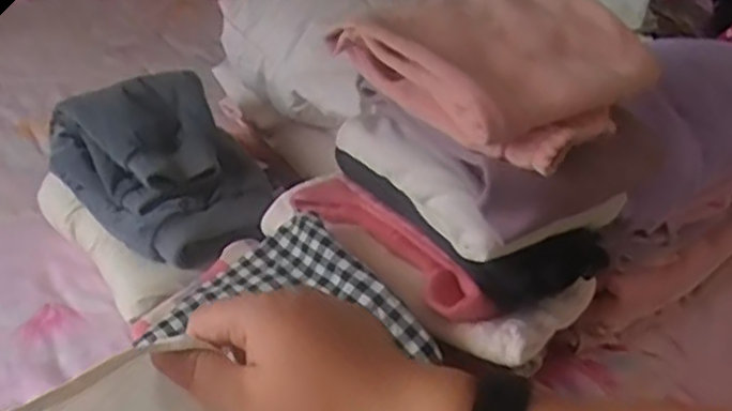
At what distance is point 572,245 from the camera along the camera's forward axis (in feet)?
2.094

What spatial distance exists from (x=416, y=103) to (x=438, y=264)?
145 mm

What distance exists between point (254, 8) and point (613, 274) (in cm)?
56.4

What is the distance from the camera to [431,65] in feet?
1.796

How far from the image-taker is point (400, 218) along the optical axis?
2.298ft

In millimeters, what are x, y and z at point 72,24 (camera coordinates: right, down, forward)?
(-625, -386, 1652)

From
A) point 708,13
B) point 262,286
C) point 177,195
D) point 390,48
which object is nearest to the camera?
point 390,48

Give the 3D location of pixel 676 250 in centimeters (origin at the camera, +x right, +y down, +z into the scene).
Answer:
(32.3, 4.7, 80.7)

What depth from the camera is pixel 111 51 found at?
153.9cm

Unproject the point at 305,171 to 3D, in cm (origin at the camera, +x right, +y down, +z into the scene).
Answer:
(-7.7, -4.3, 99.2)

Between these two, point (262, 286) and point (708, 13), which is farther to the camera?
point (708, 13)

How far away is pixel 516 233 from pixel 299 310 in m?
0.269

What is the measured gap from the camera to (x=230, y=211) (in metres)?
0.824

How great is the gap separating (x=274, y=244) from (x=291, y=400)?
359mm

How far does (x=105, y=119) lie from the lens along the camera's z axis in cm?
85.3

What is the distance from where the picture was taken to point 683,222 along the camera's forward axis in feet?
2.622

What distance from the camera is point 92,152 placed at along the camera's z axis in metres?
0.881

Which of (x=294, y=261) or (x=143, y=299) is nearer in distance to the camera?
(x=294, y=261)

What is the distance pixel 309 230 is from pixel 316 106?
0.268 metres

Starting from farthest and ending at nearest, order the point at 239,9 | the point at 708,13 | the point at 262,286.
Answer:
the point at 708,13 > the point at 239,9 > the point at 262,286

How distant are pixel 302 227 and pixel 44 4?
131.2 cm

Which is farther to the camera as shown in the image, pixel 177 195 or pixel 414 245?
pixel 177 195

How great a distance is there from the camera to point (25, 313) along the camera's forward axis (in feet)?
2.839
